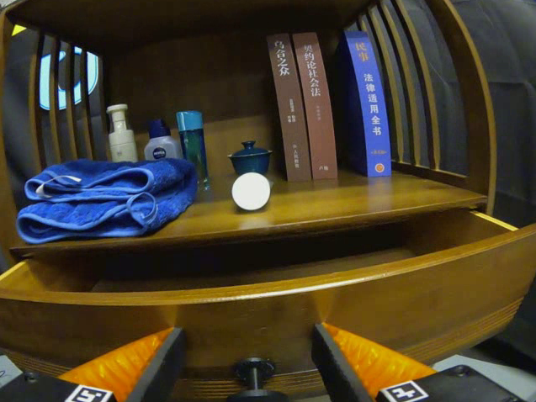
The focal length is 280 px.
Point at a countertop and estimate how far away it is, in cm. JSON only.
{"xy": [342, 203], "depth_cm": 25.9}
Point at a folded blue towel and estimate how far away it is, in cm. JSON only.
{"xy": [106, 198], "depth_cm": 22.6}
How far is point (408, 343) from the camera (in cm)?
14.3
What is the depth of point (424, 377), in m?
0.07
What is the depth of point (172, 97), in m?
0.49
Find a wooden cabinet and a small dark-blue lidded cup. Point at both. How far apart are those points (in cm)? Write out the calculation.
Wooden cabinet: pixel (464, 101), depth ≈ 20.7 cm
Small dark-blue lidded cup: pixel (250, 157), depth ≈ 42.5 cm
Difference in the image plane ≈ 24.5 cm
Depth difference = 42.5 - 20.7 = 21.8 cm
Total distance = sqrt(difference in the image plane^2 + depth difference^2) = sqrt(24.5^2 + 21.8^2) = 32.8 cm
